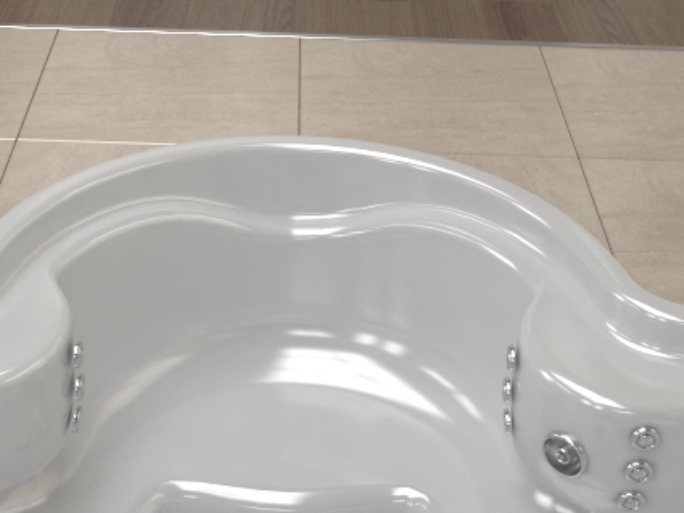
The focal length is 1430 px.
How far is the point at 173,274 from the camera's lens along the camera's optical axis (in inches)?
98.3

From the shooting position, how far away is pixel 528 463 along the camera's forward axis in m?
2.21

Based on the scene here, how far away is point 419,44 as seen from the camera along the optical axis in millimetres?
2945

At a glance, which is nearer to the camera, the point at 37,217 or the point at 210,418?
the point at 37,217

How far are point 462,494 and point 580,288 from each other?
1.31 feet

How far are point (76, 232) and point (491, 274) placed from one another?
0.69 metres

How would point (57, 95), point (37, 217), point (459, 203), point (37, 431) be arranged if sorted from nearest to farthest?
point (37, 431) → point (37, 217) → point (459, 203) → point (57, 95)

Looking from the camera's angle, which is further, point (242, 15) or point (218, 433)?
point (242, 15)

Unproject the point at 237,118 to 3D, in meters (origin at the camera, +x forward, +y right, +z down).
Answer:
(2.62, -0.19, -0.26)

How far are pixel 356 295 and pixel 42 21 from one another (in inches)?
36.8

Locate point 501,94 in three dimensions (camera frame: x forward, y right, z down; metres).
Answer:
(2.76, 0.31, -0.32)

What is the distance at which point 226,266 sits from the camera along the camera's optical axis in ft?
8.33

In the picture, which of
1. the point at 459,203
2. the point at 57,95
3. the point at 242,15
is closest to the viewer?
the point at 459,203

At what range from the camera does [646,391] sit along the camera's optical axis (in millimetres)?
2055

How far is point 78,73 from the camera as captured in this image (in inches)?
108

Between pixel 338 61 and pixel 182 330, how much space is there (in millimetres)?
660

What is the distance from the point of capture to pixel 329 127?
2.60m

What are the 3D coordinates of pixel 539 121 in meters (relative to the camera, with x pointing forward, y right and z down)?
(2.67, 0.37, -0.25)

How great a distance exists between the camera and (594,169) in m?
2.52

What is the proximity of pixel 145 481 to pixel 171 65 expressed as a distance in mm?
870

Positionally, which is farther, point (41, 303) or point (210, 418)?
point (210, 418)

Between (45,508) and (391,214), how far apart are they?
30.2 inches

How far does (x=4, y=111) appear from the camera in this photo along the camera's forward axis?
2.59m
